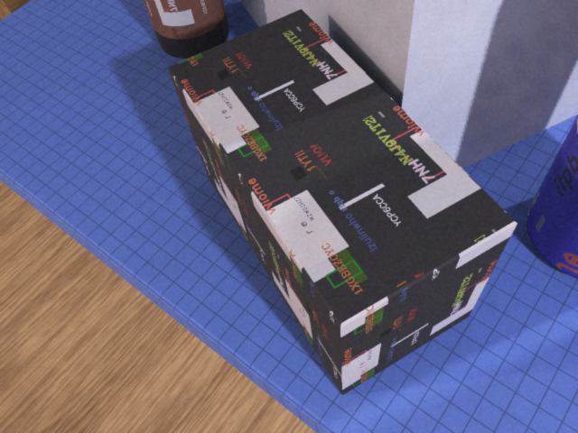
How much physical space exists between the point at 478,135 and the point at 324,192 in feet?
0.366

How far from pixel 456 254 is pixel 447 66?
8.0cm

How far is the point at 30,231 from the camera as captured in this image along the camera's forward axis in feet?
4.471

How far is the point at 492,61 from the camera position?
203 millimetres

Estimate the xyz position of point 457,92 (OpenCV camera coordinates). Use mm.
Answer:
(68, -50, 208)

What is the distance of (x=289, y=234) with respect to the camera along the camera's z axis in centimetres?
16.0

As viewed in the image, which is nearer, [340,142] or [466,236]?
[466,236]

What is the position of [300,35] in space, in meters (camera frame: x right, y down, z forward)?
(0.005, -0.074, 0.210)

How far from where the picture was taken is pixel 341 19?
215 millimetres

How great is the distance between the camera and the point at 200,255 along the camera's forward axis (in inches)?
9.71

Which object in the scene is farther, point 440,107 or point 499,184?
point 499,184

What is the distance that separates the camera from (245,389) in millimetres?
1087

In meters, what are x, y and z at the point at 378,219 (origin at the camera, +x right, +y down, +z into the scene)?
(0.028, 0.001, 0.159)

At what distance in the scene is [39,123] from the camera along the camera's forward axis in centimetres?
30.6

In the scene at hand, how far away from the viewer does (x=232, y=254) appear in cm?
24.5

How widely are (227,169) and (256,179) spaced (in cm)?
2.5

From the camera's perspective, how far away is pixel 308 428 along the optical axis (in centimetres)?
103.4

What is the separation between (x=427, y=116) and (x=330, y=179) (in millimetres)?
67

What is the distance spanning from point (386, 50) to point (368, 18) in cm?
1.4

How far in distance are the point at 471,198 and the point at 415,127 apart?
0.033 m

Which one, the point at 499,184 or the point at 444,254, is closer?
the point at 444,254

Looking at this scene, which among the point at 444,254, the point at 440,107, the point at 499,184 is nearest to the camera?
the point at 444,254

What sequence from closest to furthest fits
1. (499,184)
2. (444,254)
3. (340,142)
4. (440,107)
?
(444,254) → (340,142) → (440,107) → (499,184)
